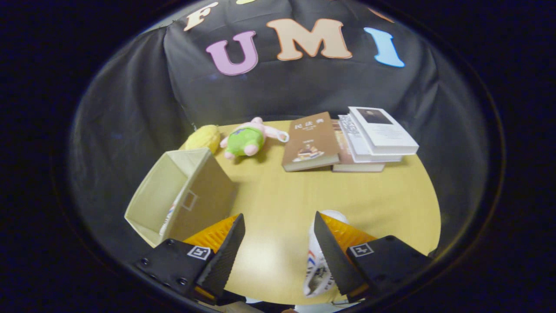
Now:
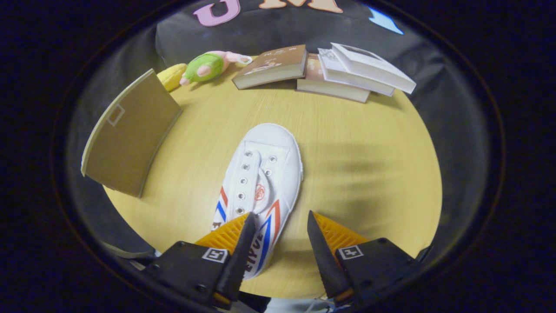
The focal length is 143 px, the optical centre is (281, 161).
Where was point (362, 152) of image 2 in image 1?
[383, 214]
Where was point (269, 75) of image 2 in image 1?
[313, 162]
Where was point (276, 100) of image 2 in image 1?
[321, 182]
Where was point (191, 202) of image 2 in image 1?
[273, 263]
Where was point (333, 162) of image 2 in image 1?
[366, 225]
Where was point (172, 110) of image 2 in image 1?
[230, 188]
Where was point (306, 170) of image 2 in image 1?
hidden
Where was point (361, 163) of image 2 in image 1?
[382, 221]
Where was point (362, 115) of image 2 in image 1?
[380, 184]
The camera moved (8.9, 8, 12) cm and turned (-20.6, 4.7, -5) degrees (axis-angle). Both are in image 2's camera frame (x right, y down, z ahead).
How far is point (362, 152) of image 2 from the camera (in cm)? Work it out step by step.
Same point in image 1: (383, 214)
Lens distortion: too large to triangulate
Depth by eye ~ 20.7 cm
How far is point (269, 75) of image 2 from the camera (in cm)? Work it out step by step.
Same point in image 1: (313, 162)
Lens distortion: too large to triangulate
Depth by eye ~ 24.7 cm
